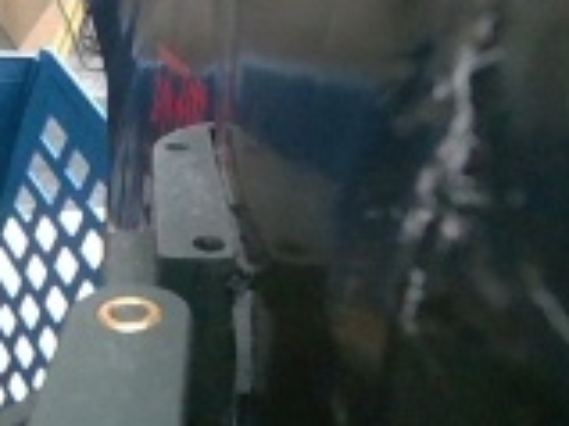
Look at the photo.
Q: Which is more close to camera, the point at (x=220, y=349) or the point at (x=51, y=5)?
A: the point at (x=220, y=349)
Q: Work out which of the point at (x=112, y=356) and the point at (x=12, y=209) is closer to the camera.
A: the point at (x=112, y=356)
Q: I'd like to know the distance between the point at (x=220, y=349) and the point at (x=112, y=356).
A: 23 mm
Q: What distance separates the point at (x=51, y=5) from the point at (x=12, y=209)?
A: 1669 mm
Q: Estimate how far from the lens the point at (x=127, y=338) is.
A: 68 mm
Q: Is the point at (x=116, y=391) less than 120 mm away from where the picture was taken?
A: yep
